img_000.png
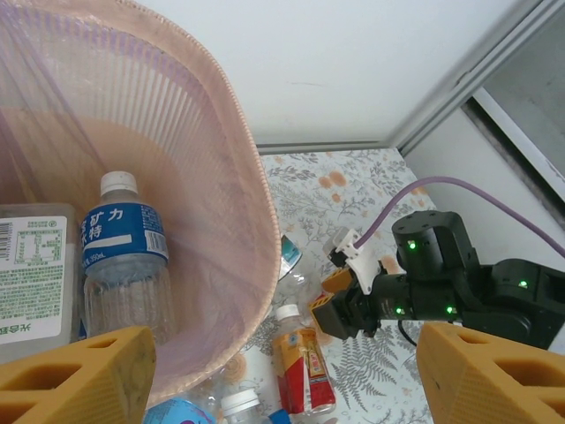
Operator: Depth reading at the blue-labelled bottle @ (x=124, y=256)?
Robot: About 25.8 cm from the camera.
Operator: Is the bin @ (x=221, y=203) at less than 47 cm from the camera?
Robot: Yes
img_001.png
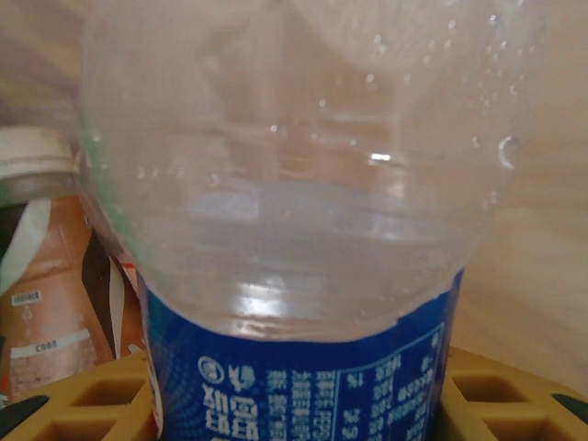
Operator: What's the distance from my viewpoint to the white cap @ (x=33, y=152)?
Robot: The camera is 13.4 cm from the white cap @ (x=33, y=152).
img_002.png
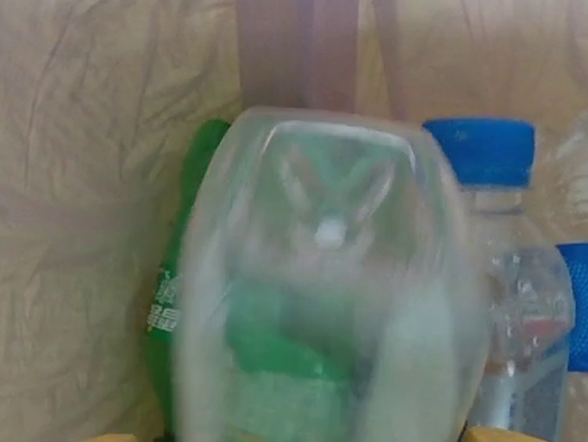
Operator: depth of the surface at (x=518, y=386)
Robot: It's 15.9 cm away.
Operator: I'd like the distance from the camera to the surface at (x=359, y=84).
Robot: Around 21.5 cm.
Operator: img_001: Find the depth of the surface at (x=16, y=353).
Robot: About 12.4 cm from the camera.
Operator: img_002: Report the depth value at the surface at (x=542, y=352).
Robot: It's 16.4 cm away.
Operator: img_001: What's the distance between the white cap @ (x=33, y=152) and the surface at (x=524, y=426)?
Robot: They're about 16.5 cm apart.
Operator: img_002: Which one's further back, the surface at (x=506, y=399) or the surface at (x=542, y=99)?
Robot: The surface at (x=542, y=99) is the farther one.
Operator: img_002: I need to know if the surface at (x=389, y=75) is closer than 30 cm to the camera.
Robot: Yes
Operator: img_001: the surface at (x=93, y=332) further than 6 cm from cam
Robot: Yes
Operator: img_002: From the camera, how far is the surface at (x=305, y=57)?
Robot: Depth: 20.0 cm.
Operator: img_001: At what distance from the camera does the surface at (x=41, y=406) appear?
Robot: Close to 6.1 cm.
